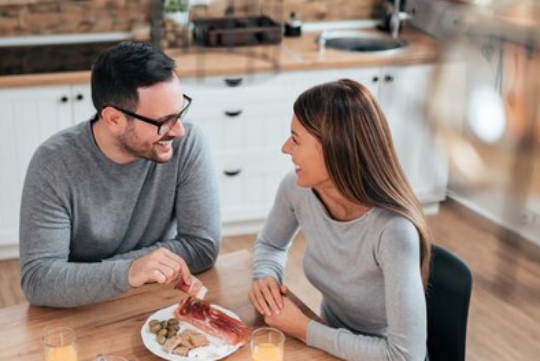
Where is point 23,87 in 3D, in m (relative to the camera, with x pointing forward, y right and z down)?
(3.13, -1.00, -0.38)

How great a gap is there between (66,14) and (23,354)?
7.98ft

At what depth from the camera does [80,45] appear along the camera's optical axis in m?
3.63

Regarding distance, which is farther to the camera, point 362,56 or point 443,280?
point 362,56

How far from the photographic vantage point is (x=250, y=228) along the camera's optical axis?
12.3ft

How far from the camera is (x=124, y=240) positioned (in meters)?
1.96

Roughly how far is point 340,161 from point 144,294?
55cm

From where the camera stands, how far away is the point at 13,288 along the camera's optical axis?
3198mm

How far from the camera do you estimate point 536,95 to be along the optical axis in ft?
1.32

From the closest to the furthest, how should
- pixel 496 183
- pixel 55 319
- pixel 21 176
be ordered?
pixel 496 183 → pixel 55 319 → pixel 21 176

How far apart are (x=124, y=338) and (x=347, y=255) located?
0.51 metres

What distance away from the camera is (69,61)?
3370mm

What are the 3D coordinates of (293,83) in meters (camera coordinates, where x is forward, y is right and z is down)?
(3.47, 0.11, -0.43)

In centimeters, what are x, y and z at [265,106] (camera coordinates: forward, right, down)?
(348, -2, -33)

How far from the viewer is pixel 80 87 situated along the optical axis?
3.21 m

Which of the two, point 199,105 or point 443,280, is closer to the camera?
point 443,280

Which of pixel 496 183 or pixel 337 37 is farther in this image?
pixel 337 37

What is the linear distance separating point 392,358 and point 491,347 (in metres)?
1.46

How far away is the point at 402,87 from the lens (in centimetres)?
68

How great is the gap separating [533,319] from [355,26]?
5.77 ft

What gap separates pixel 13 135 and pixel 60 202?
5.00ft

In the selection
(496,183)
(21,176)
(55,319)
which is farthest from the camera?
(21,176)

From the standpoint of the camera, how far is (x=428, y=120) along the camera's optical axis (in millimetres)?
495
